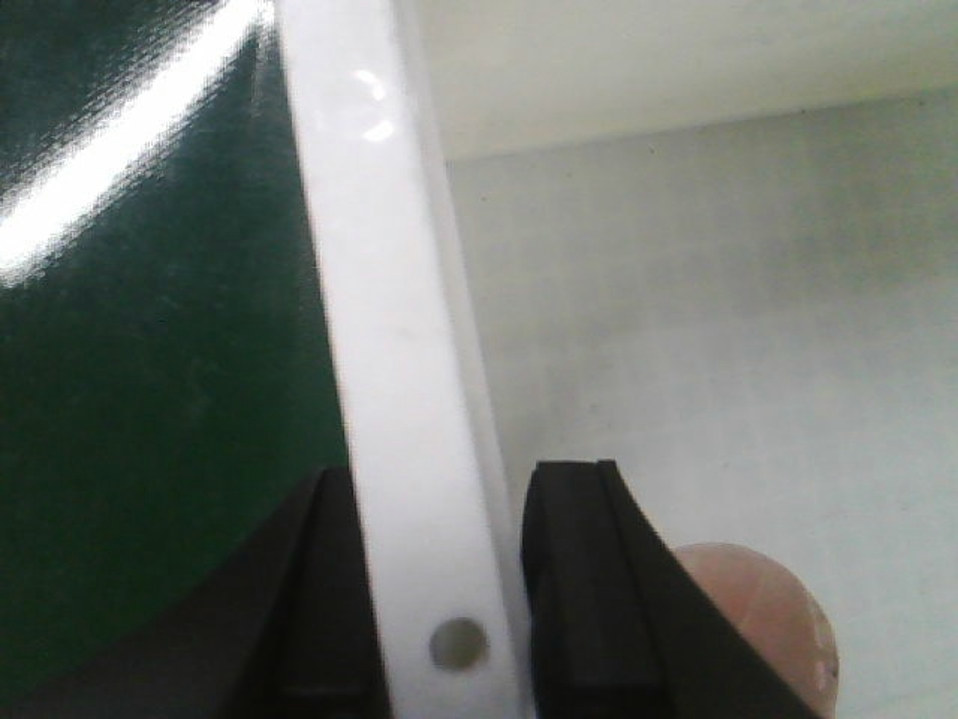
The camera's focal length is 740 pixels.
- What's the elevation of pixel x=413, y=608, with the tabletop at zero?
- 22.3 centimetres
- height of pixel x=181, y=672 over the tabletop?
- 23.6 centimetres
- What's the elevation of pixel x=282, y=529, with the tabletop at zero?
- 20.9 centimetres
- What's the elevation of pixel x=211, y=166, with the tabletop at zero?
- 0.0 centimetres
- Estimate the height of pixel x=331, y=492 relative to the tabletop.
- 20.0 centimetres
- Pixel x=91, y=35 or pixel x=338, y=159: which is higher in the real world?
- Pixel x=338, y=159
